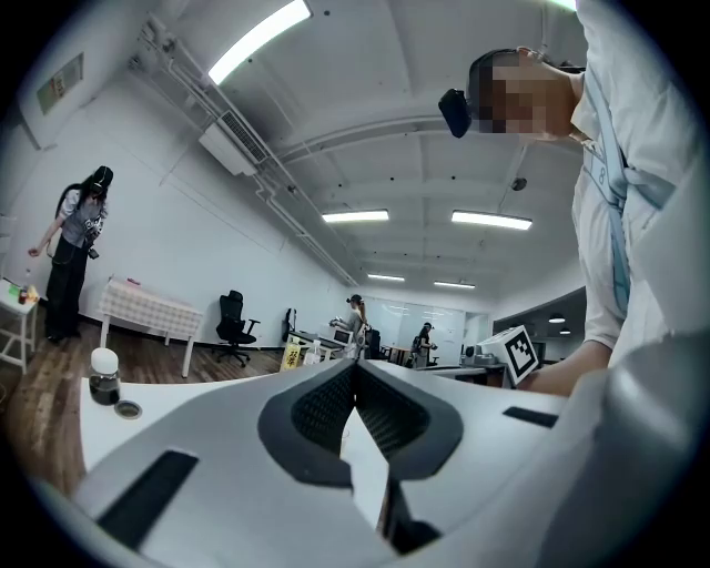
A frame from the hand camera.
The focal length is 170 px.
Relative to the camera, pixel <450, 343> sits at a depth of 4.86 m.
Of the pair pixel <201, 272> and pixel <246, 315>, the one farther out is pixel <246, 315>.
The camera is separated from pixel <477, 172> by 2.01 m.
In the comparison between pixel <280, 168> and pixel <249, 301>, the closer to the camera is pixel <280, 168>.
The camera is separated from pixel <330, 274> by 5.55 m.
